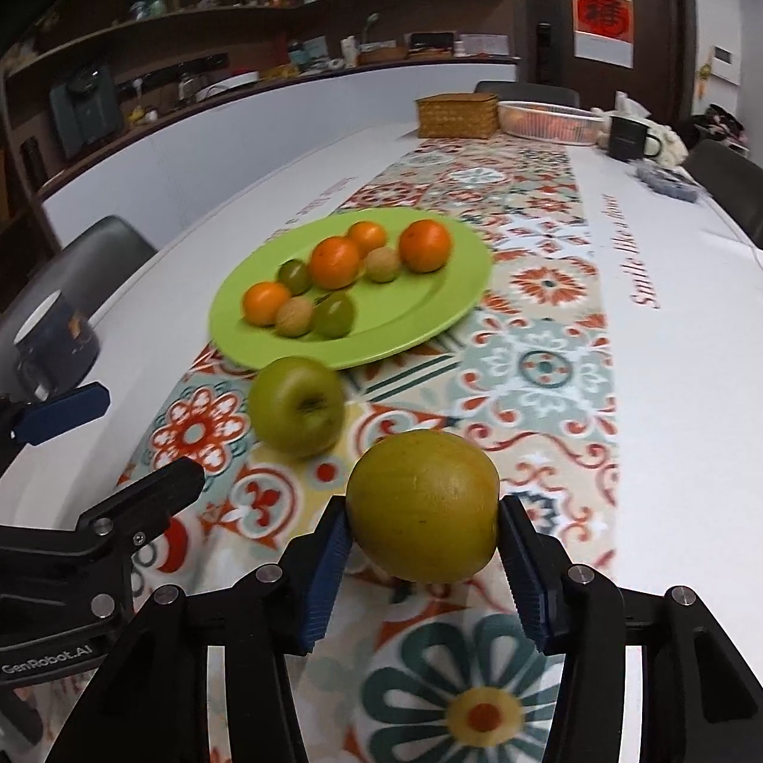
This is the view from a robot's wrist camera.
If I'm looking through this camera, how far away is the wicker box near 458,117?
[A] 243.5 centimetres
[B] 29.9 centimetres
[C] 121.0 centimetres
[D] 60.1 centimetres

[D] 60.1 centimetres

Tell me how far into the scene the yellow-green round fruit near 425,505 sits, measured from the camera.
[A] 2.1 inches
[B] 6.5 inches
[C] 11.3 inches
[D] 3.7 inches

[D] 3.7 inches

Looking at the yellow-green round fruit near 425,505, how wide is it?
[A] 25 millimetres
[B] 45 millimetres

[B] 45 millimetres

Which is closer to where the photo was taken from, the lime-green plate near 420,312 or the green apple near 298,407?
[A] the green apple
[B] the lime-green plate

[A] the green apple

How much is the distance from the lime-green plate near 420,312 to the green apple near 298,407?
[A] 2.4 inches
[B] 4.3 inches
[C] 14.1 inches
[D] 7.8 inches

[B] 4.3 inches

